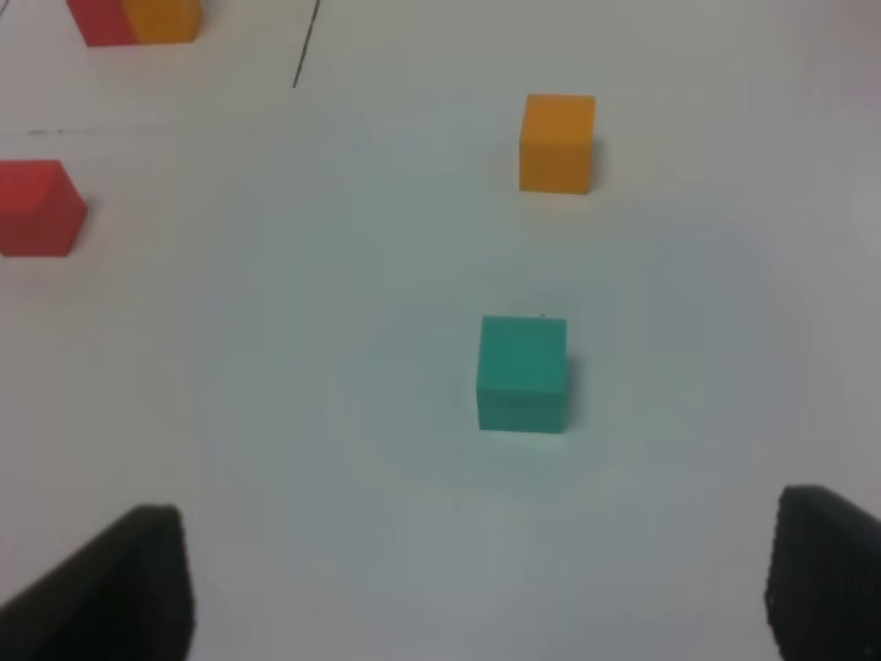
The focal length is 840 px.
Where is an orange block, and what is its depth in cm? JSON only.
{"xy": [558, 142], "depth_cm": 47.5}
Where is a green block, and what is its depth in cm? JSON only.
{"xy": [522, 373], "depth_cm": 38.7}
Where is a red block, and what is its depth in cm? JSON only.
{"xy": [40, 207], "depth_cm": 48.0}
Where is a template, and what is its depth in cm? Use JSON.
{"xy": [132, 21], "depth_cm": 61.0}
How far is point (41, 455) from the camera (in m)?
0.420
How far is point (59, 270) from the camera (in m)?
0.495
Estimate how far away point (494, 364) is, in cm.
39.1
